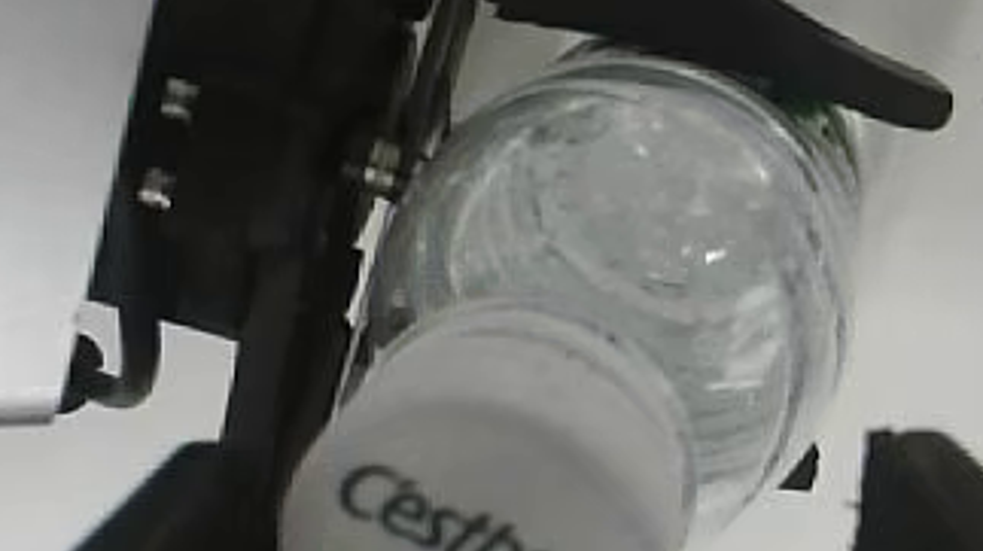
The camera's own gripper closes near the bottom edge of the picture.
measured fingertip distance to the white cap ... 1.3 cm
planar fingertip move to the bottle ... Left: 0.1 cm / up: 1.6 cm
